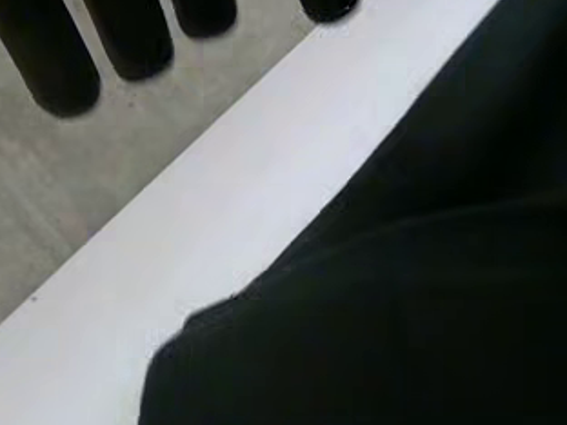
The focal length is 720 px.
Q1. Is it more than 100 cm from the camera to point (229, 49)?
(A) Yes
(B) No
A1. (B)

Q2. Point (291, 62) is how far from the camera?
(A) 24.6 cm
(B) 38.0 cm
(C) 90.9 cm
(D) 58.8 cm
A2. (D)

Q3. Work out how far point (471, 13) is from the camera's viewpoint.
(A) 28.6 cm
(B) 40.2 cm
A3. (B)

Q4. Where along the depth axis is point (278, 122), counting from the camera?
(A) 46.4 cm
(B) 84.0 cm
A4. (A)

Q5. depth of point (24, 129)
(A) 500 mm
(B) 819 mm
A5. (A)

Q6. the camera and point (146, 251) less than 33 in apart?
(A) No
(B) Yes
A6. (B)

